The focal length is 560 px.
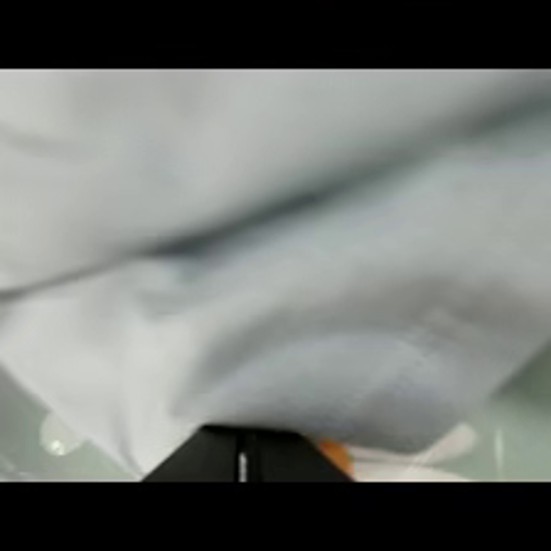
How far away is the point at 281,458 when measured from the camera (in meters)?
0.144

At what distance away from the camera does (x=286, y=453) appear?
14.6 centimetres

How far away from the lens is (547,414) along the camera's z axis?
141 mm

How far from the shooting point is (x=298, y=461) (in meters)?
0.141

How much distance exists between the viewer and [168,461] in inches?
5.56
